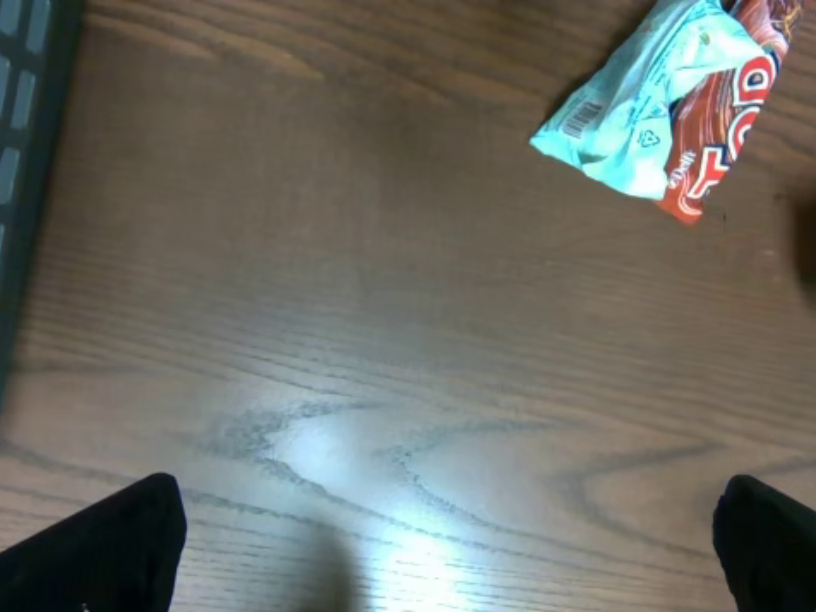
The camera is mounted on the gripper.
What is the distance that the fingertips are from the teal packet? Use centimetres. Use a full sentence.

The separation between the fingertips and the teal packet measures 25.0 centimeters.

